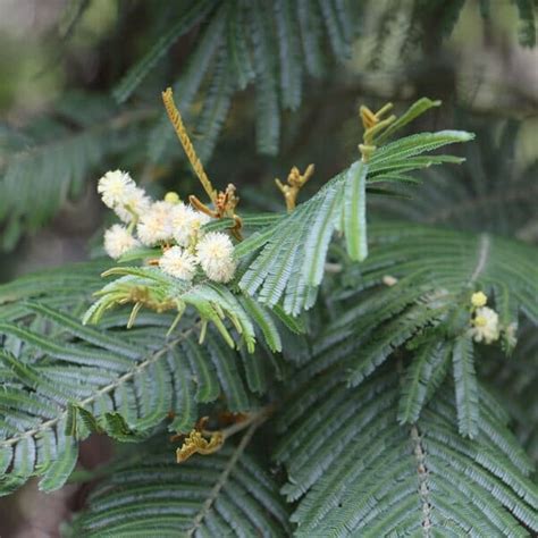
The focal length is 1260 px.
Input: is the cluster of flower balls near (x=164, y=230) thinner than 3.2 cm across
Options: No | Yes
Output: Yes
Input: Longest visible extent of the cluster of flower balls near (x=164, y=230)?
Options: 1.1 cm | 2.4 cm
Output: 2.4 cm
